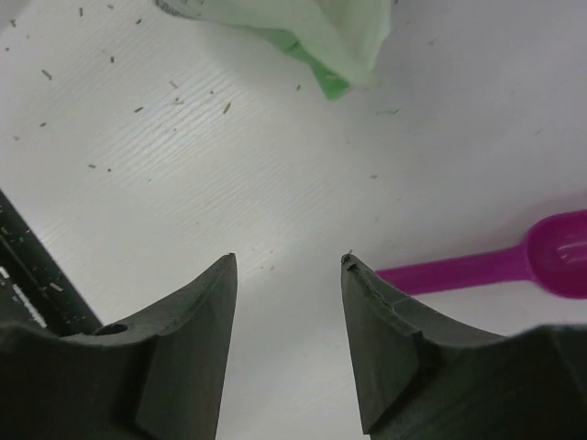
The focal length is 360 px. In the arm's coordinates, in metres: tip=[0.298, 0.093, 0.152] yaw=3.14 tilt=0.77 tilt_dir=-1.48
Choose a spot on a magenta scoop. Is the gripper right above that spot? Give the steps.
Magenta scoop: pixel (548, 258)
Spot straight below the gripper: (306, 219)
Gap right in the image ≈ 0.178 m
Gap up in the image ≈ -0.026 m
Image right, in the arm's axes = (cos(yaw), sin(yaw)) = (cos(3.14), sin(3.14)) = (-1.000, 0.002)
Image up, in the arm's axes = (-sin(yaw), cos(yaw)) = (-0.002, -1.000)
Move = gap right × image right + gap up × image up = 0.178 × (-1.000, 0.002) + (-0.026) × (-0.002, -1.000) = (-0.178, 0.026) m
Target = tip + move = (0.298, 0.093) + (-0.178, 0.026) = (0.120, 0.119) m
Distance to move = √((-0.178)² + 0.026²) = 0.180 m
Lined up (within 0.02 m)? 0.180 ≥ 0.02, so no
